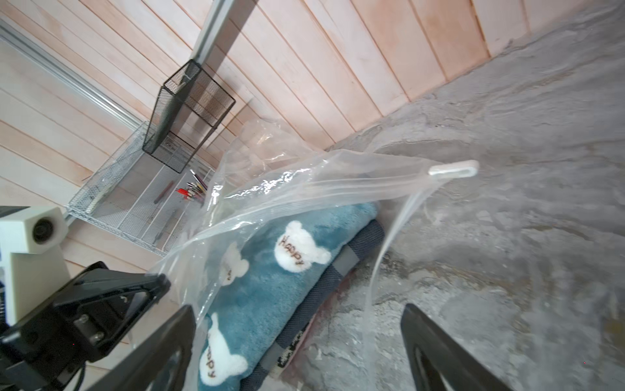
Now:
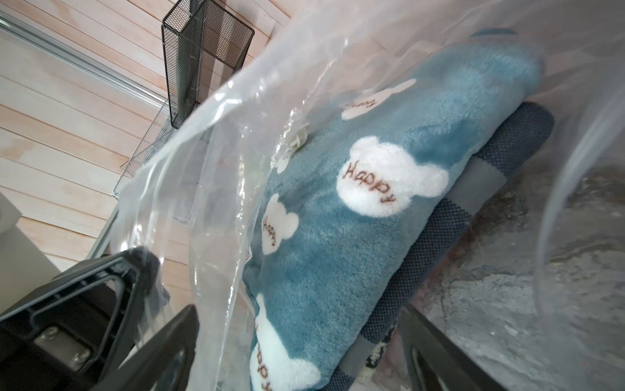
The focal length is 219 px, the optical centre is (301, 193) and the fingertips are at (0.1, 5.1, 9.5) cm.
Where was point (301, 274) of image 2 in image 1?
[245, 301]
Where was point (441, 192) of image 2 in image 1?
[327, 262]
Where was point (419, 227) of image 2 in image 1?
[315, 280]
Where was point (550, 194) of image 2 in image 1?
[374, 269]
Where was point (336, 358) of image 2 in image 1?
[258, 355]
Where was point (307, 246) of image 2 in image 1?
[251, 284]
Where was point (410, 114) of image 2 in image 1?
[317, 216]
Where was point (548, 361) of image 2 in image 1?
[365, 356]
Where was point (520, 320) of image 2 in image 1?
[359, 335]
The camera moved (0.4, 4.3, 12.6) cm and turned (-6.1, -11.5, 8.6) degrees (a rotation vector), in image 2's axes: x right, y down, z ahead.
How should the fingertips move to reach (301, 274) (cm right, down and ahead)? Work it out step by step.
Same point in image 1: (245, 301)
Lens distortion: small
Without the rotation = (245, 301) rotated by (6.1, 11.5, -8.6) degrees = (305, 275)
Parallax in x = 305 - 301 = 4 px, too small to triangulate
Estimated depth ≈ 17.0 cm
Right of the camera ≈ 0.1 cm
Down from the camera ≈ 5.9 cm
From the fingertips = (right, down, depth) - fingertips = (0.1, 5.9, 17.0) - (0.1, 5.1, 9.5) = (0.0, 0.8, 7.5) cm
Would the fingertips close on that exact spot? no
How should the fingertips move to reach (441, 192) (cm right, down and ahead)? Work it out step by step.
Same point in image 1: (327, 262)
Lens distortion: small
Without the rotation = (327, 262) rotated by (6.1, 11.5, -8.6) degrees = (381, 232)
Parallax in x = 381 - 441 = -60 px
Pixels from centre = 381 - 301 = 80 px
Depth = (focal length · move right - pixels from centre · move ahead) / parallax = (219 · 0.4 - 80 · 12.6) / (-60) = (87.6 - 1008) / (-60) = -920.4 / (-60) = 15.3 cm
Right of the camera = (x - centre x) · depth / focal length = (441 - 301) · 15.3 / 219 = 9.8 cm
Down from the camera = (y - centre y) · depth / focal length = (192 - 193) · 15.3 / 219 = -0.1 cm
From the fingertips = (right, down, depth) - fingertips = (9.8, -0.1, 15.3) - (0.1, 5.1, 9.5) = (9.7, -5.2, 5.8) cm
Would the fingertips close on that exact spot? no
